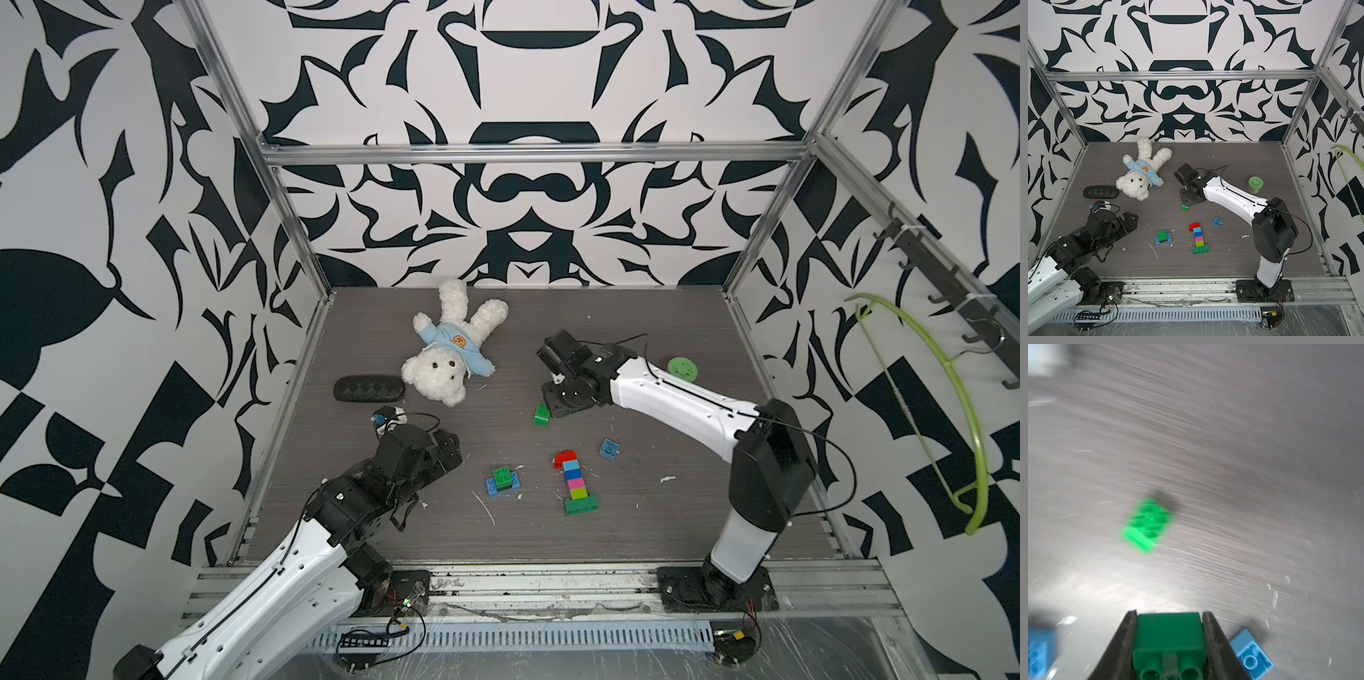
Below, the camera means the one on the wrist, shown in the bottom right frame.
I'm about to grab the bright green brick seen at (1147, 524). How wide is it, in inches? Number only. 1.3
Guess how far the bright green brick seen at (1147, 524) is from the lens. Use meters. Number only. 0.177
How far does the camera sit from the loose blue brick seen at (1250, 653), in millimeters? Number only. 187
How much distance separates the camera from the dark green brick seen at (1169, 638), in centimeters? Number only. 8.1
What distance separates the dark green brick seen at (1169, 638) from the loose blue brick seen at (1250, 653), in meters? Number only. 0.154
